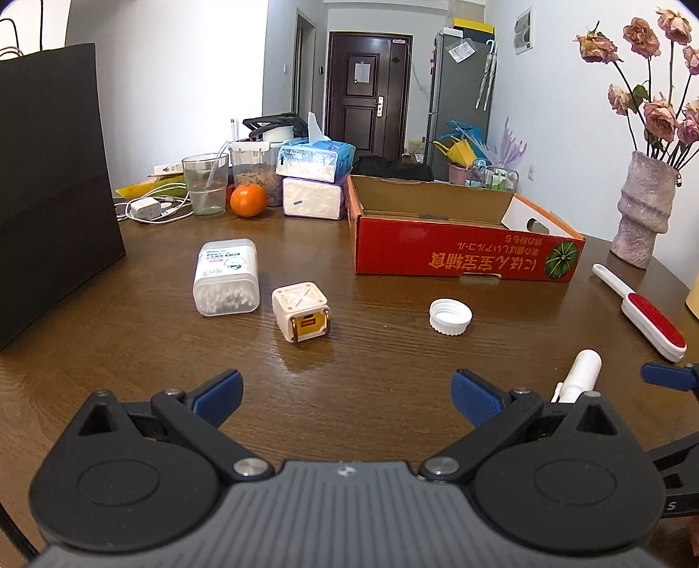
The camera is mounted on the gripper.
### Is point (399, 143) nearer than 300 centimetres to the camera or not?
No

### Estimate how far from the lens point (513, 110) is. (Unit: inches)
Close to 75.8 inches.

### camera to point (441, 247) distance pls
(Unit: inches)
Maybe 14.4 inches.

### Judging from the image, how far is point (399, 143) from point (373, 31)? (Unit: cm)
Estimated: 177.4 centimetres.

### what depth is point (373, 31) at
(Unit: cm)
Maybe 349.8 centimetres.

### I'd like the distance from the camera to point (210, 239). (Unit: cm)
Its depth is about 45.5 centimetres.

